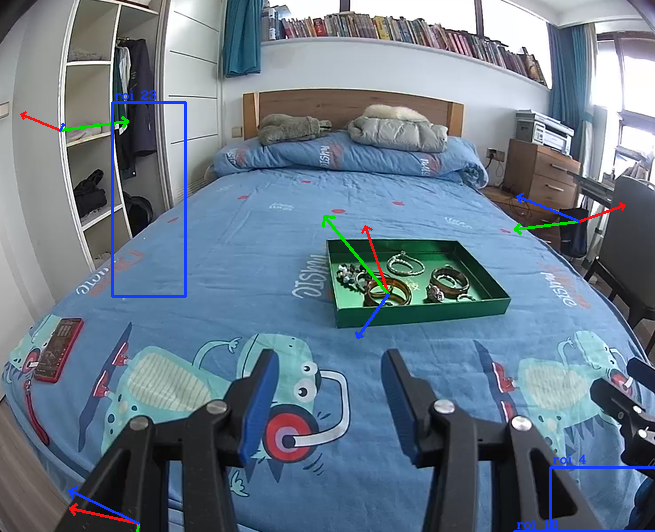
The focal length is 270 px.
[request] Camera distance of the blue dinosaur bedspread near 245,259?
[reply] 54.4 cm.
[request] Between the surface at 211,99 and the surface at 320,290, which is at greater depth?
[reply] The surface at 211,99.
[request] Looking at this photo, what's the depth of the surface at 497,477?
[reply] 5.0 cm.
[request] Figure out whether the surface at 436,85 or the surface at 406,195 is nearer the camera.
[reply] The surface at 406,195.
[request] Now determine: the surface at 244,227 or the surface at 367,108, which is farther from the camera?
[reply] The surface at 367,108.
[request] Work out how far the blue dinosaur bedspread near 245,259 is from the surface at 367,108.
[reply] 137.2 cm.
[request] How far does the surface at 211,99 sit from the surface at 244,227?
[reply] 155.9 cm.
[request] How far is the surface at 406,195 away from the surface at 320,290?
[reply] 74.3 cm.
